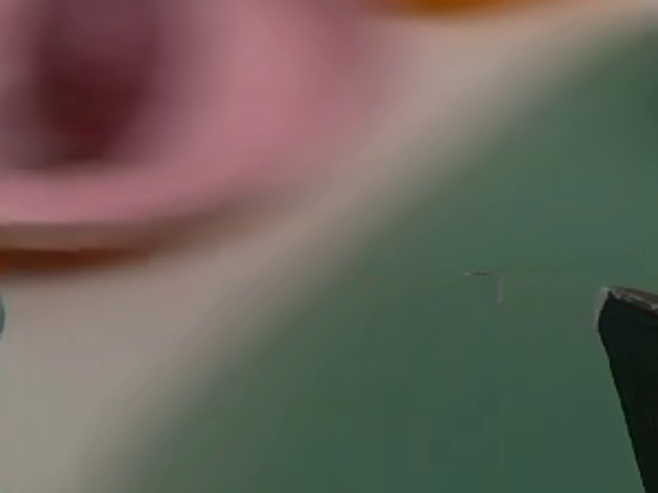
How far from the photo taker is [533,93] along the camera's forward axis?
11.64 inches

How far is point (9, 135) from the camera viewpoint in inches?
10.35

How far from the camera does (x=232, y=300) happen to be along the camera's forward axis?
0.220m

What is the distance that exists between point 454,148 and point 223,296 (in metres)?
0.093

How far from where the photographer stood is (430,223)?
0.245 meters

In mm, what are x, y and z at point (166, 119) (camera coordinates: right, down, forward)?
(-52, -40, 273)

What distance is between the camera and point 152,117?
0.273m

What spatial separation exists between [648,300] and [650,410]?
0.46 inches

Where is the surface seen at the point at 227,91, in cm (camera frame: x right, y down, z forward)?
(-3.4, -5.2, 28.7)

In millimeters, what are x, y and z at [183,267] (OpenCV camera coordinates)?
(-39, 6, 229)

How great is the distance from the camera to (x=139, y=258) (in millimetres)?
230

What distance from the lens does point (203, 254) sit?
23.3 cm

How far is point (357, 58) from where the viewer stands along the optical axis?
300mm

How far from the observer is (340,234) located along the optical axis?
0.241 meters
